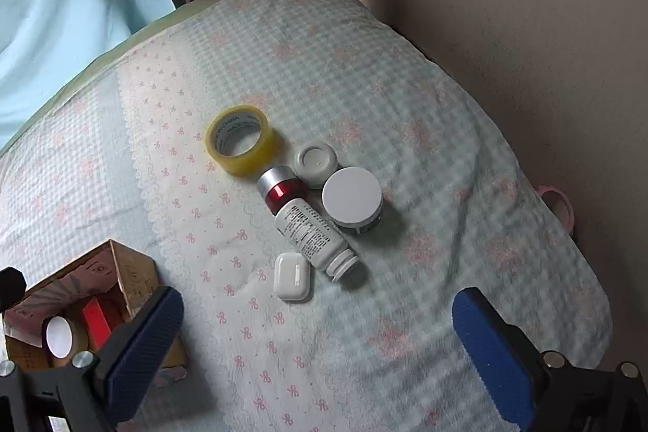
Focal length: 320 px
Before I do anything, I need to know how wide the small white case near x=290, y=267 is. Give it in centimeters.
4.5 centimeters
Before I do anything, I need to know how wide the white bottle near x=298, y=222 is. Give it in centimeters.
4.6 centimeters
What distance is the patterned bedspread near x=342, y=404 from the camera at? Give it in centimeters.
31.6 centimeters
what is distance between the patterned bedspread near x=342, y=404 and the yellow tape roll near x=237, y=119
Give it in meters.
0.414 meters
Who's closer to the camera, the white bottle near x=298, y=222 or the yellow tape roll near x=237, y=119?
The white bottle
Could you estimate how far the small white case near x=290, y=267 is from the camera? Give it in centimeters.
38.0 centimeters
